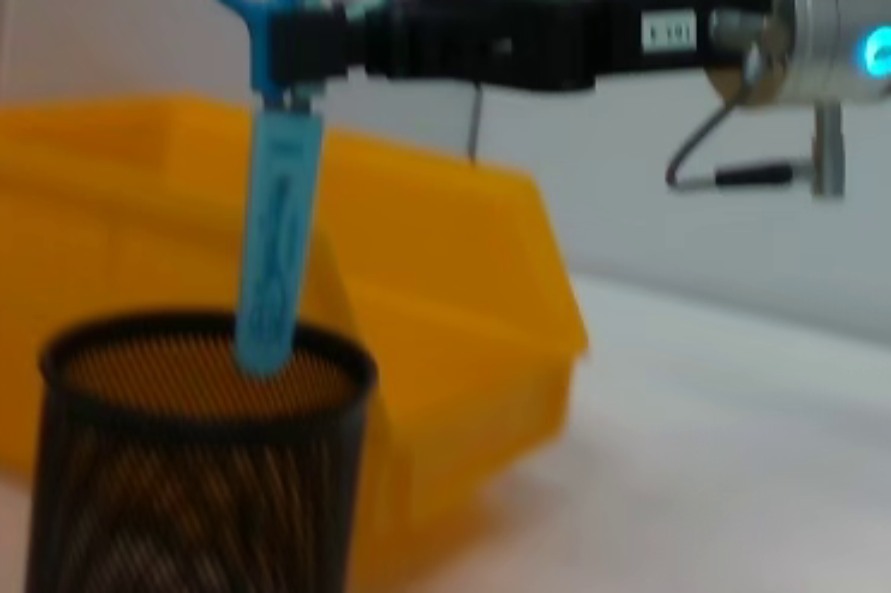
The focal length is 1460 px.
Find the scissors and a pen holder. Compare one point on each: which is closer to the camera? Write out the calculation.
Scissors: pixel (286, 128), depth ≈ 38.9 cm
Pen holder: pixel (195, 486), depth ≈ 33.4 cm
Depths: 33.4 < 38.9
Closer: pen holder
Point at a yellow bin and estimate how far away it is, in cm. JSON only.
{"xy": [78, 212], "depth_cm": 49.7}
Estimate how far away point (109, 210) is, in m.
0.490
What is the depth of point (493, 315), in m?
0.575
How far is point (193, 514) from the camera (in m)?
0.335
